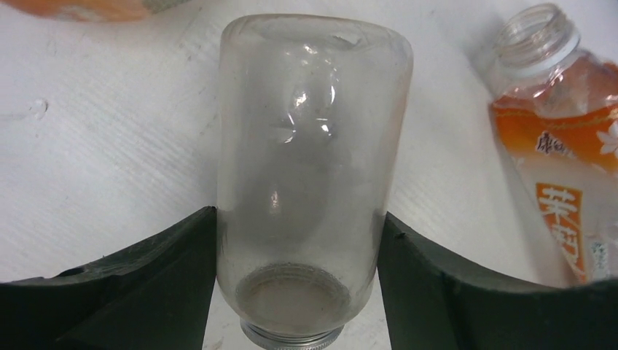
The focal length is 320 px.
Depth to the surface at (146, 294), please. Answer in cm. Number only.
7.0
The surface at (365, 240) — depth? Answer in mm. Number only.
131
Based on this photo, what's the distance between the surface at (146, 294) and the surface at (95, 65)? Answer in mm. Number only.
120
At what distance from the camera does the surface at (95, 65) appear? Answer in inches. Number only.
5.5
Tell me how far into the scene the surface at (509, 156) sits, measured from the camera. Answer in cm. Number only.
18.8
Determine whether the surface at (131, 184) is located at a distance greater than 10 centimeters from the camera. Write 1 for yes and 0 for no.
1
